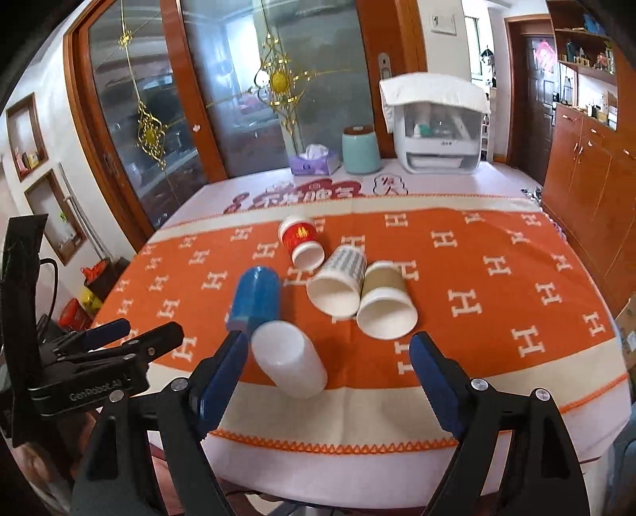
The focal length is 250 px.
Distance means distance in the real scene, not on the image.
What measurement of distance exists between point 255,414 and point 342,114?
89.6 centimetres

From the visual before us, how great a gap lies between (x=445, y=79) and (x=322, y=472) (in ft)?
2.840

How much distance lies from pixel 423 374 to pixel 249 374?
0.875ft

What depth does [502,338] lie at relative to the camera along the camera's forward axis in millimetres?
268

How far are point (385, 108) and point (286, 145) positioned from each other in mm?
396

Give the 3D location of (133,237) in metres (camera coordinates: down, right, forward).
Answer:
(-0.217, -1.211, 1.147)

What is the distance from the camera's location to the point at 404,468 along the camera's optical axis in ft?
0.615

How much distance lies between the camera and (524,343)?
0.251 m

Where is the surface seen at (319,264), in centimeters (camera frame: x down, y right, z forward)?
(-1.4, -1.5, 43.1)

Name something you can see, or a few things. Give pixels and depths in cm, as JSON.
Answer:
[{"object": "orange cloth", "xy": [497, 278], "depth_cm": 34.2}, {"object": "blue cup", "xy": [254, 298], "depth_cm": 32.1}, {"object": "white cup", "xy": [287, 363], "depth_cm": 21.5}, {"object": "checked paper cup", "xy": [338, 284], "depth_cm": 33.7}]

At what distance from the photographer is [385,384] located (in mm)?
266

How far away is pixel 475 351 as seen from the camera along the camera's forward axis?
0.268 m

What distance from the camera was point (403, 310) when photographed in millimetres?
294

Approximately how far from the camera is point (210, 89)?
65.1 cm

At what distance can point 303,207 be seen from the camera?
59.9cm

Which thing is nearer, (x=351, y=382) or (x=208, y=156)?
(x=351, y=382)

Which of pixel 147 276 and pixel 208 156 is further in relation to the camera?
pixel 208 156
